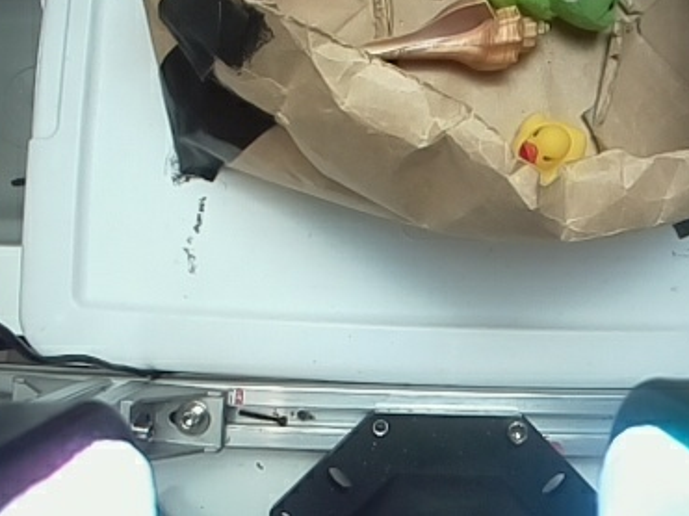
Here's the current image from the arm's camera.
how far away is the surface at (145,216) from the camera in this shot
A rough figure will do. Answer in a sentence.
Its depth is about 295mm.
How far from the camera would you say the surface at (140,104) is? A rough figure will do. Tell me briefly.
Somewhere near 297mm.
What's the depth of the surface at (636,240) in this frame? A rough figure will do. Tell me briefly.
276mm from the camera.
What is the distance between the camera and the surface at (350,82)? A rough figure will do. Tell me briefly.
Roughly 187mm.
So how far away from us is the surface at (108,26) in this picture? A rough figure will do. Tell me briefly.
Depth: 299mm.
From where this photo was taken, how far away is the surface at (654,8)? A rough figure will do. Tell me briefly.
280mm or so.
